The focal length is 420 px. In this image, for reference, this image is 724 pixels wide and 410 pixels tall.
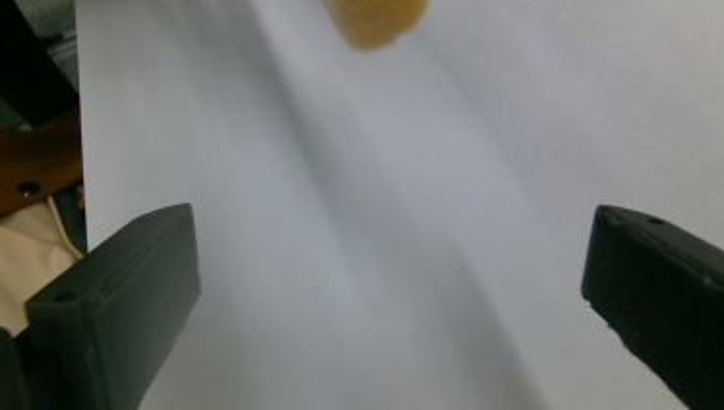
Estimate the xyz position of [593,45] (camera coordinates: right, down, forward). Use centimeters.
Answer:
(10.6, -7.3, 19.2)

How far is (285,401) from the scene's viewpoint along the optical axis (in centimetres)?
15.2

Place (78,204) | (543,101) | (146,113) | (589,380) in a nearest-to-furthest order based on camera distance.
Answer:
(589,380) → (543,101) → (146,113) → (78,204)

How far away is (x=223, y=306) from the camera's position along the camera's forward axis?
16.8 centimetres

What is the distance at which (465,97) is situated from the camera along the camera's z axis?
190mm

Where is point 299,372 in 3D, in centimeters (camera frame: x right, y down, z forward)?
(-2.3, 6.1, 15.5)

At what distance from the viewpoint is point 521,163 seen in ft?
0.57

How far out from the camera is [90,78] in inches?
8.79

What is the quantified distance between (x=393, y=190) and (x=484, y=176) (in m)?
0.04

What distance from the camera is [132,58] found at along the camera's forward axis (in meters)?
0.22

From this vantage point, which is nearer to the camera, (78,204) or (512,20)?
(512,20)

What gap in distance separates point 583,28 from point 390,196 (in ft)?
0.41

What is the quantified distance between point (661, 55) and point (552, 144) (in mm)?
67

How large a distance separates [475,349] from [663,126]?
0.395 ft

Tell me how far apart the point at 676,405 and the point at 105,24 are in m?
0.32

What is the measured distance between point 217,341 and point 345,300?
0.05m

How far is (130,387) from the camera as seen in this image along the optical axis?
0.06m

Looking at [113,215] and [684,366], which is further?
[113,215]

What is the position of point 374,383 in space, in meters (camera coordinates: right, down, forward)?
(0.004, 0.064, 0.151)

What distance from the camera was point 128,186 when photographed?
19.4 cm

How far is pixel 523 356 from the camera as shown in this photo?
5.86 inches

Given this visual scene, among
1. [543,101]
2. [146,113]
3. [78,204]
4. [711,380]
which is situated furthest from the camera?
[78,204]

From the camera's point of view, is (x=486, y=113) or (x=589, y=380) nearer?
(x=589, y=380)
